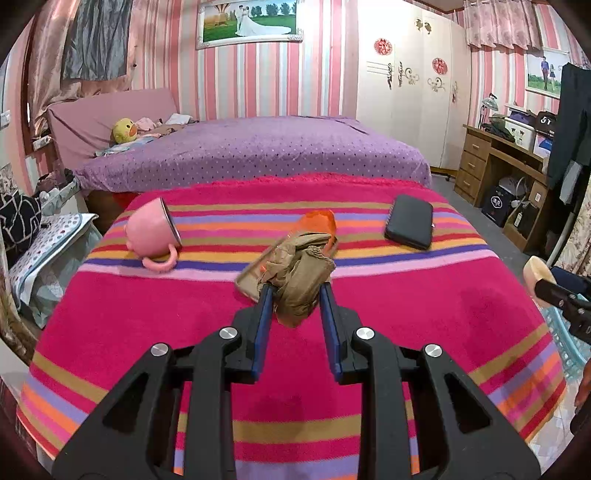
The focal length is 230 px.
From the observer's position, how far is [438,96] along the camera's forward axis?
6.171 ft

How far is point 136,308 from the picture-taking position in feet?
0.677

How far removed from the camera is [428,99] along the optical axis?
75.51 inches

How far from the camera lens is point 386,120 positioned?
2.098 meters

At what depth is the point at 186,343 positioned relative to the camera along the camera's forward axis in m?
0.184

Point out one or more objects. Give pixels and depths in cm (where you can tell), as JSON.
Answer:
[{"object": "crumpled brown paper wad", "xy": [301, 275], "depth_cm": 11.3}, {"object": "striped blanket", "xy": [148, 318], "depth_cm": 20.0}, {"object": "black wallet", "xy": [409, 222], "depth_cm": 34.5}, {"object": "pink mug", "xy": [151, 233], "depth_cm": 25.4}, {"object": "wooden desk", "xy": [495, 166]}, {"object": "purple bed", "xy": [259, 148], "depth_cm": 97.6}]

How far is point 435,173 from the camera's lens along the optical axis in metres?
2.393

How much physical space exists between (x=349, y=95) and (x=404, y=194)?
2389mm

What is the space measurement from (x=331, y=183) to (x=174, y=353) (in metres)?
0.424

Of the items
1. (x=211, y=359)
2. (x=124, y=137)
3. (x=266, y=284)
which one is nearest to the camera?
(x=211, y=359)

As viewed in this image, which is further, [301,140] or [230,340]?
[301,140]

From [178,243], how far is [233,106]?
9.204 feet

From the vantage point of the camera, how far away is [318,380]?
163 mm

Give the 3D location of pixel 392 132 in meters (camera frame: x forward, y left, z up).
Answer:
(2.168, -1.067, 1.129)

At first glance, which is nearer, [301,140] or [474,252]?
[474,252]

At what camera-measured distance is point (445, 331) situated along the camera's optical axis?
191mm

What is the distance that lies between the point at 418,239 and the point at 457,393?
0.304m

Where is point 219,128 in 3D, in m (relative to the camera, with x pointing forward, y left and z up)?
(1.570, 0.590, 0.830)
